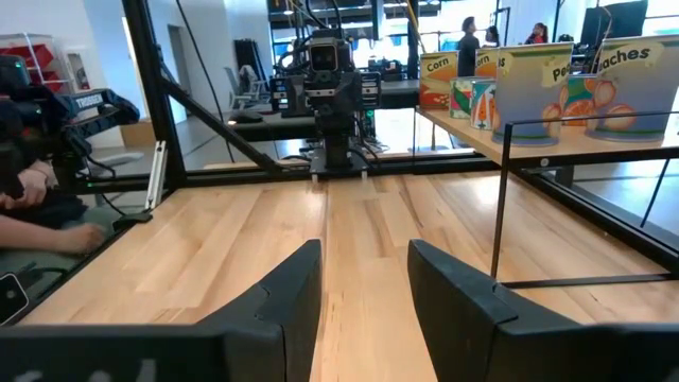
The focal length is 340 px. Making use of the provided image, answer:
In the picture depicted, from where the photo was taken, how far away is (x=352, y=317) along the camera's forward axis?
13.67 inches

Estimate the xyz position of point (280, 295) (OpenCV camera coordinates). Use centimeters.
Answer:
(-1.2, 2.0, 6.9)

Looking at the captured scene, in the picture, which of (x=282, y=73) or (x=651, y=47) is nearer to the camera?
(x=651, y=47)

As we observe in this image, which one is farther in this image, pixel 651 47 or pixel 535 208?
pixel 535 208

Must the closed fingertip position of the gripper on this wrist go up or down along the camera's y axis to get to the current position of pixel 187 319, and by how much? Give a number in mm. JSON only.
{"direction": "down", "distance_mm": 113}

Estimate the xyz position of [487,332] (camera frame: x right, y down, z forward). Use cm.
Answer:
(2.7, 2.5, 6.2)

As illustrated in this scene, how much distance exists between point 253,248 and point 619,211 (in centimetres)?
52.5

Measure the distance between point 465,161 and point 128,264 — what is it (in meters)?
0.65

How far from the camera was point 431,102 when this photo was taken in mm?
614

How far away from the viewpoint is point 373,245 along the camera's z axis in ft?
1.57

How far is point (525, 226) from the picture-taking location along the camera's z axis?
19.84 inches

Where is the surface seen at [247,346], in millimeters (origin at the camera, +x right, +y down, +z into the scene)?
(-11, 18, 42)

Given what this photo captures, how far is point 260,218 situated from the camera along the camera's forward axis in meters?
0.59

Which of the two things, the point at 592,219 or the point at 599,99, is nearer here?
the point at 599,99

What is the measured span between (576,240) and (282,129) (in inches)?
34.33

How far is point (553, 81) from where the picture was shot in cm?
32.7

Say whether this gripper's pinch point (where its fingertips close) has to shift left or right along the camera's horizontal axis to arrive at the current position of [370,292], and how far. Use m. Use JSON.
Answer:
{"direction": "right", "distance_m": 0.025}

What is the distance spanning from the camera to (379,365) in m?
0.29

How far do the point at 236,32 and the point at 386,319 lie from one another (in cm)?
428.9

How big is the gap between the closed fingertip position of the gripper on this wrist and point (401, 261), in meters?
0.34

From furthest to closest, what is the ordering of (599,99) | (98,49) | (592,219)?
(98,49) → (592,219) → (599,99)

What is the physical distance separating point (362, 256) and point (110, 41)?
4.67 meters

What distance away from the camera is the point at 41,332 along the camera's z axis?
0.115ft

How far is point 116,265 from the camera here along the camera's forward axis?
0.47 meters

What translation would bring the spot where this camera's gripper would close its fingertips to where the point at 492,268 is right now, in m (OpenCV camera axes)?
(0.156, 0.063, 0.263)

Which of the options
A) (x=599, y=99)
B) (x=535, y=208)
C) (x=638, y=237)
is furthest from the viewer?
(x=535, y=208)

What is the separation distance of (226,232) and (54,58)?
4.43m
